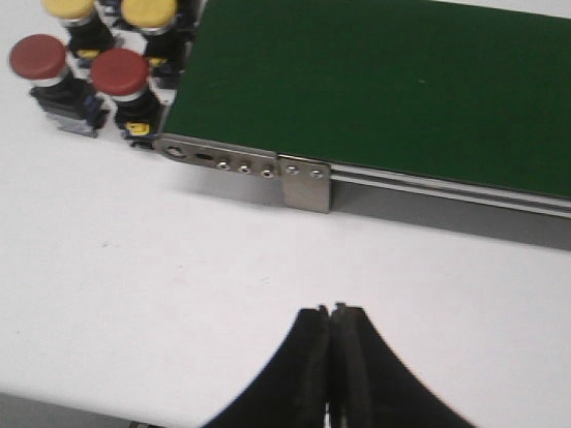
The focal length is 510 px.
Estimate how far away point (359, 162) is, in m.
0.320
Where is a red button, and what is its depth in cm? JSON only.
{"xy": [37, 57], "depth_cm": 34.0}
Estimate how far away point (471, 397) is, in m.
0.328
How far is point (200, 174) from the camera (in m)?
0.392
